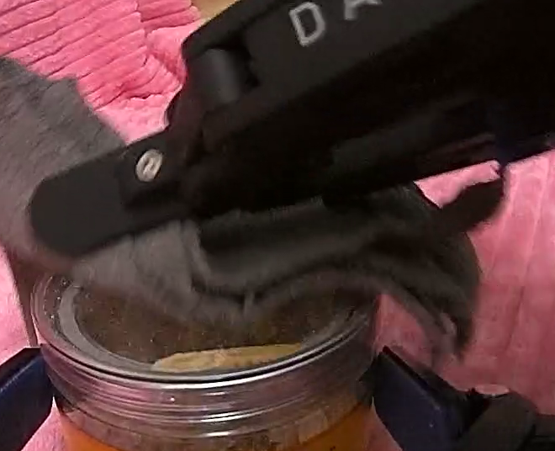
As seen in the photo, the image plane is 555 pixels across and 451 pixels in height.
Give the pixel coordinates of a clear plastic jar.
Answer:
(206, 407)

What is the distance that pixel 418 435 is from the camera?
123 mm

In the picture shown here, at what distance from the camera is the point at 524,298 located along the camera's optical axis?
312 mm

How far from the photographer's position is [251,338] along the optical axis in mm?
125

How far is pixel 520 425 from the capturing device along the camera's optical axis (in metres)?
0.095

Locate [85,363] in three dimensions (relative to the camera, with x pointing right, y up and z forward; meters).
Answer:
(-0.036, -0.026, 0.116)

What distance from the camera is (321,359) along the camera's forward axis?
0.397 ft

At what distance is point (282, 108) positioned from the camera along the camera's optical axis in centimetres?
9.0

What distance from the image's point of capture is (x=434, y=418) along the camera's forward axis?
0.383ft

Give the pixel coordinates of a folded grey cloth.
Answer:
(256,265)

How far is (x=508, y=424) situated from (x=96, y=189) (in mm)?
85

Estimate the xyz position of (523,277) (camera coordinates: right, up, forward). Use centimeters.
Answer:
(13.4, -2.7, 33.1)

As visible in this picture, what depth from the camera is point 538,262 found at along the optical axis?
344 mm
